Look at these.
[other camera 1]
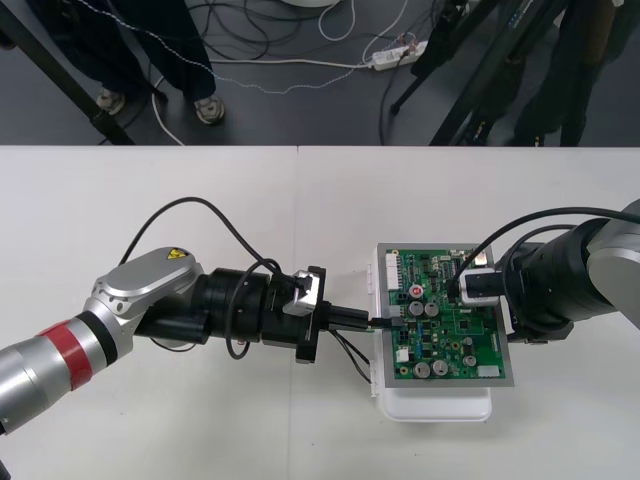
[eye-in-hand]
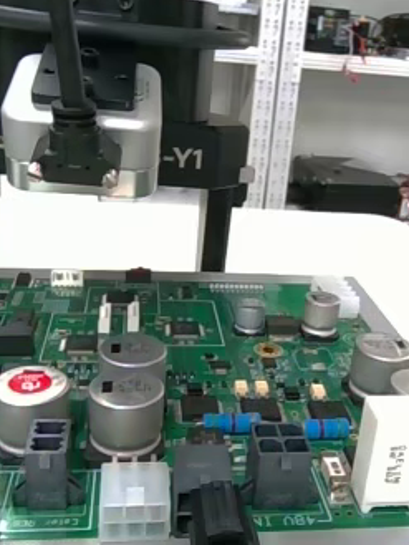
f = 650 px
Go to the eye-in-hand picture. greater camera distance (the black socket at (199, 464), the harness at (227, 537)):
black socket
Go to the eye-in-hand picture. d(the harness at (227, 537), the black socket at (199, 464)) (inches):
1.1
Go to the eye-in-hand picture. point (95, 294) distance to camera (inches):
9.9
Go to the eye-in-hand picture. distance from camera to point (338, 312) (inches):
9.4
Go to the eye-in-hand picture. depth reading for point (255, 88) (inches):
94.4
